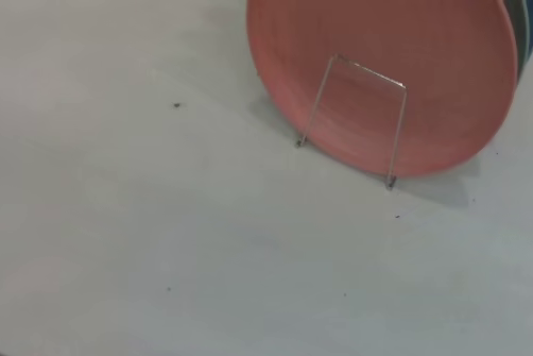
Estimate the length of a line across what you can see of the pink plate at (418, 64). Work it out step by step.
True size ≈ 19.6 cm
Opposite edges: (269, 93), (513, 93)
Size in pixels = 513 − 269 = 244 px
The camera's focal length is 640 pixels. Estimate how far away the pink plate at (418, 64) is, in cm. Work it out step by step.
Depth = focal length × true size / size in pixels = 640 × 19.6 / 244 = 51.4 cm
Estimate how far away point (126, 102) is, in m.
0.537
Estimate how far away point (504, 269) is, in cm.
50.8
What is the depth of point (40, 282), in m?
0.448
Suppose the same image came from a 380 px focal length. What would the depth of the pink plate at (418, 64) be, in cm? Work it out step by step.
Depth = focal length × true size / size in pixels = 380 × 19.6 / 244 = 30.5 cm
